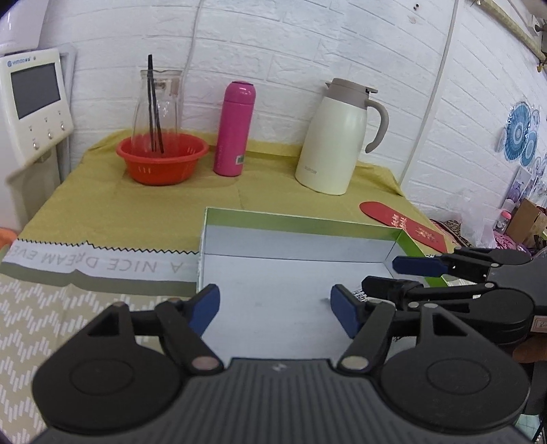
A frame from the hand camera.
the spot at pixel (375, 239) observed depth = 35 centimetres.
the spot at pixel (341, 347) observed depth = 24 centimetres.
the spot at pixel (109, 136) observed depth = 47 centimetres.
